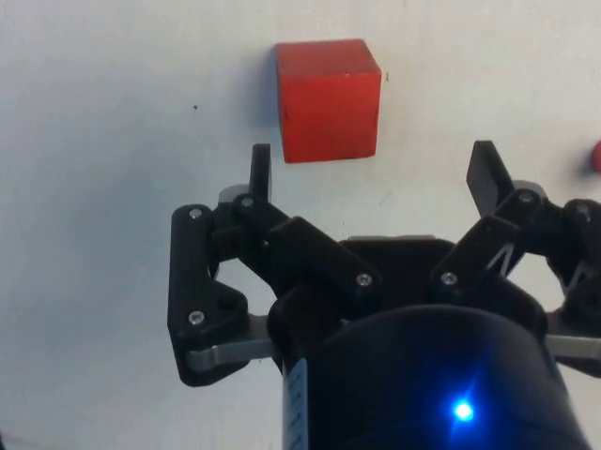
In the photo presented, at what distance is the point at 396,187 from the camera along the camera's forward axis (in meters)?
0.381

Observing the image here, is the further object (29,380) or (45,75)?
(29,380)

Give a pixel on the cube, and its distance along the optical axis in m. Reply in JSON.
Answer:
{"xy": [329, 97], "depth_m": 0.285}

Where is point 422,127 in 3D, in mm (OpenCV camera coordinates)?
(74, -67, 356)

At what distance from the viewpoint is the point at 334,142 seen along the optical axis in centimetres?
30.1

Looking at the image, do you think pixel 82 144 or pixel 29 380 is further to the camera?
pixel 29 380

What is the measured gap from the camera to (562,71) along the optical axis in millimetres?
342

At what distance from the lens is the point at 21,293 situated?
1.335 feet

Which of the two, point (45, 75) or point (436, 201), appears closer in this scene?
point (45, 75)

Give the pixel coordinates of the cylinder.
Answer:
(595, 157)

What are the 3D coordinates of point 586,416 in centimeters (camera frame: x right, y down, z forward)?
(27.2, 17.5, 55.2)

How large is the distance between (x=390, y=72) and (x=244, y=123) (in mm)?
91

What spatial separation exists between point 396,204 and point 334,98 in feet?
0.405

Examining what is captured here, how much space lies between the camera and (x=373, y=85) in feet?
0.928

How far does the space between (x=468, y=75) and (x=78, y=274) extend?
11.35 inches

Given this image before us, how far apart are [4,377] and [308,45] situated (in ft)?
1.155

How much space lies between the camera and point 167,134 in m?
0.344

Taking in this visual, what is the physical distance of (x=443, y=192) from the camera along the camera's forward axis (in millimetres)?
386

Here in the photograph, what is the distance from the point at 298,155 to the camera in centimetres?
30.4
